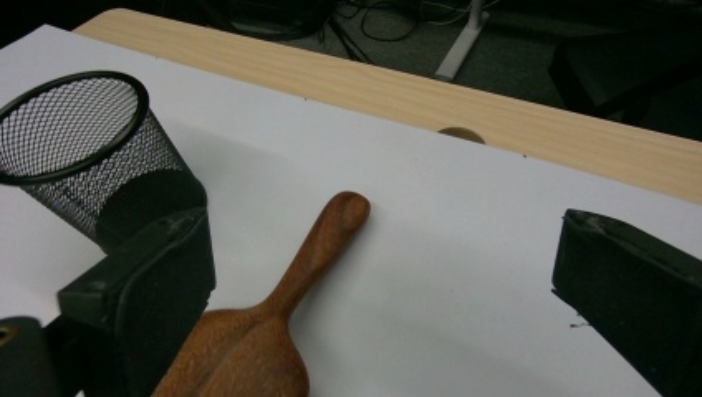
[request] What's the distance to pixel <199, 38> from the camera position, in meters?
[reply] 0.455 meters
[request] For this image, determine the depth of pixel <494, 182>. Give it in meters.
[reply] 0.268 meters
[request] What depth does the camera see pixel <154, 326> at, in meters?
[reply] 0.064 meters
